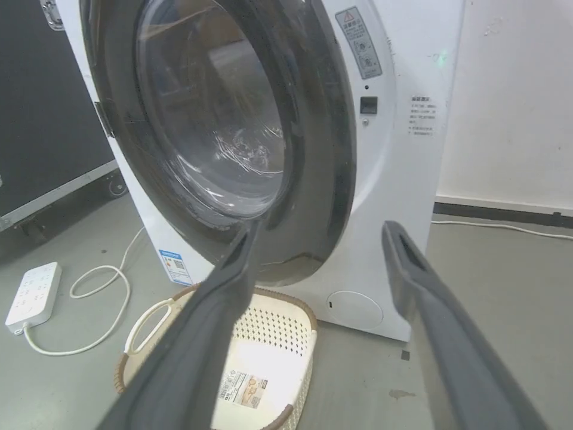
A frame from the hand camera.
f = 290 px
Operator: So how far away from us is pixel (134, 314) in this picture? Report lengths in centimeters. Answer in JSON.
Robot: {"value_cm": 76.9}
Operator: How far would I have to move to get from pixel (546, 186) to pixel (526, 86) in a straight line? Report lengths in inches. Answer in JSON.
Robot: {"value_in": 11.8}
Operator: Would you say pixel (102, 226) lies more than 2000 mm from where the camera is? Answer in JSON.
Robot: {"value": false}
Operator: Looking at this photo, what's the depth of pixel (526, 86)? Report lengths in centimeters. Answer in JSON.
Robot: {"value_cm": 67.3}
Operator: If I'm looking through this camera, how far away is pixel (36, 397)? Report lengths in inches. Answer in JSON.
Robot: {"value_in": 24.2}
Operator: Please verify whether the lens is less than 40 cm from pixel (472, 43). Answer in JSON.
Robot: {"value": false}
